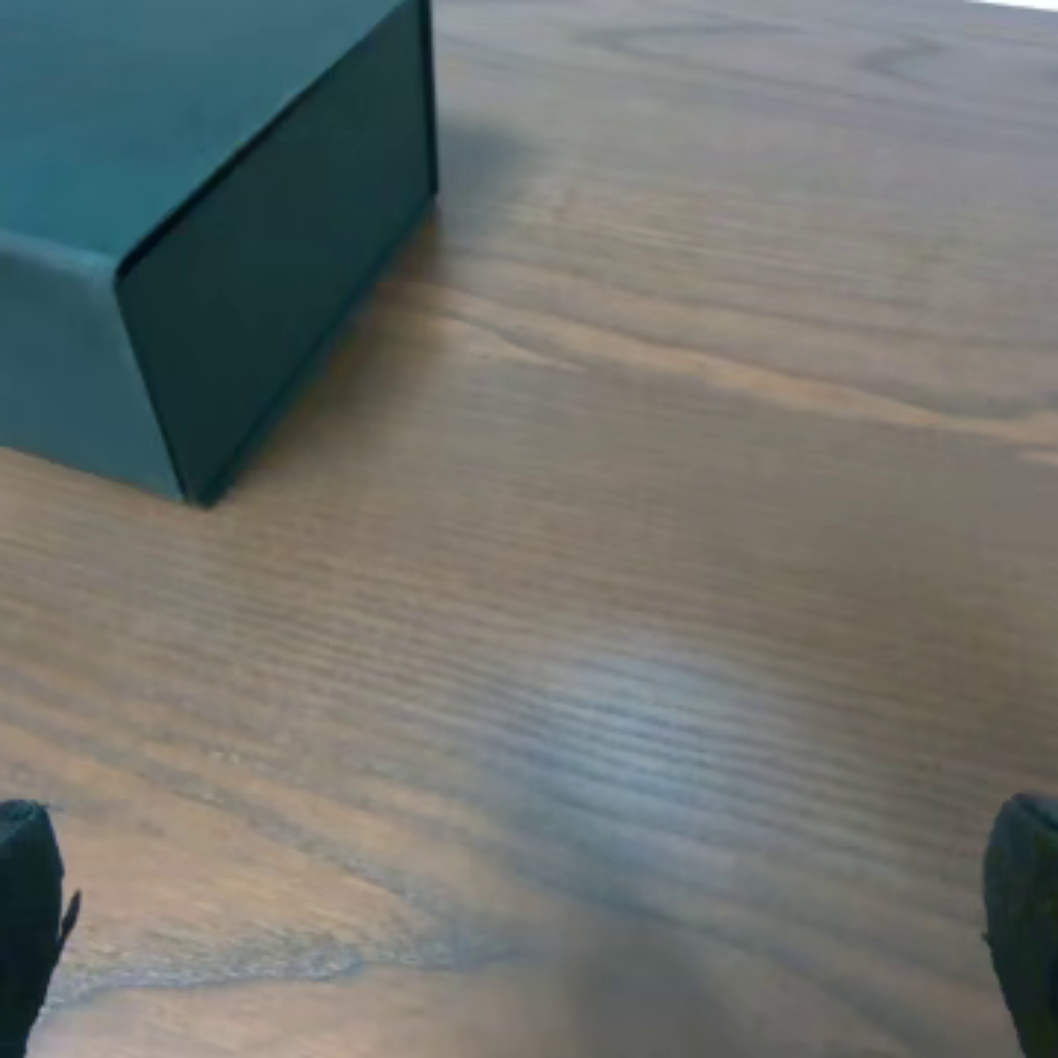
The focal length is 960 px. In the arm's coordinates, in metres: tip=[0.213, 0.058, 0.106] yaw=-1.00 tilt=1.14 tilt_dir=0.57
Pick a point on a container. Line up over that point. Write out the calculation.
Container: pixel (19, 221)
Going straight down, the gripper lands: below the image
Offset right in the image ≈ -0.113 m
Offset up in the image ≈ 0.158 m
Image right, in the arm's axes = (cos(yaw), sin(yaw)) = (cos(-1.00), sin(-1.00)) = (0.540, -0.841)
Image up, in the arm's axes = (-sin(yaw), cos(yaw)) = (0.841, 0.540)
Move = offset right × image right + offset up × image up = -0.113 × (0.540, -0.841) + 0.158 × (0.841, 0.540) = (0.072, 0.180) m
Target = tip + move = (0.213, 0.058) + (0.072, 0.180) = (0.285, 0.238) m
Length of the move = √(0.072² + 0.180²) = 0.194 m
Lined up before moving (within 0.02 m)? 0.194 ≥ 0.02, so no
